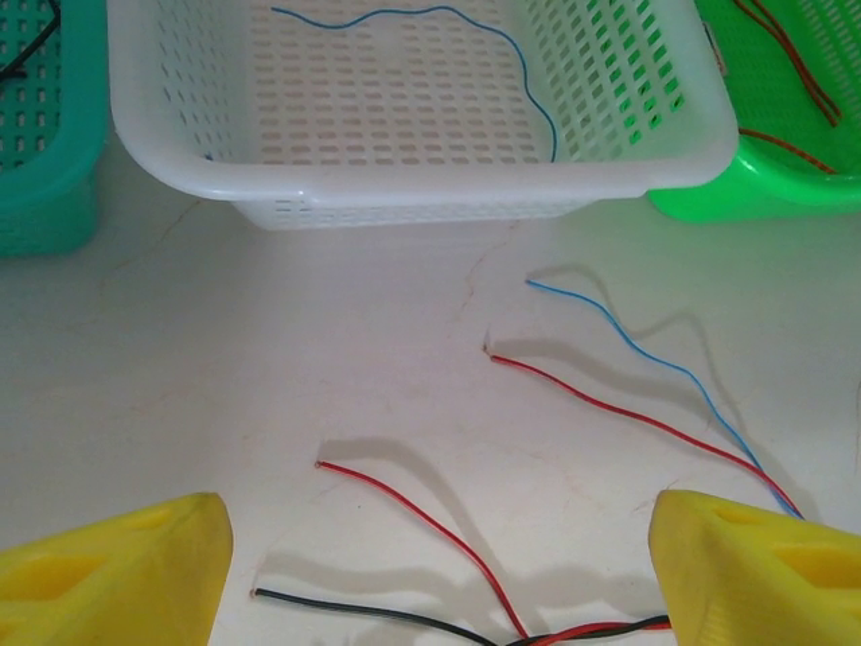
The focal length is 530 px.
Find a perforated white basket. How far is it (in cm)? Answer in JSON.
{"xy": [393, 117], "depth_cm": 32.4}
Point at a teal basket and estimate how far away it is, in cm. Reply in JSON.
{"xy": [58, 182], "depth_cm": 16.7}
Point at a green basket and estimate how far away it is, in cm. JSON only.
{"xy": [767, 182], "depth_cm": 25.7}
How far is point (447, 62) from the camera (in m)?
0.35
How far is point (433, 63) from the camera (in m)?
0.34
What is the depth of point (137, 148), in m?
0.17
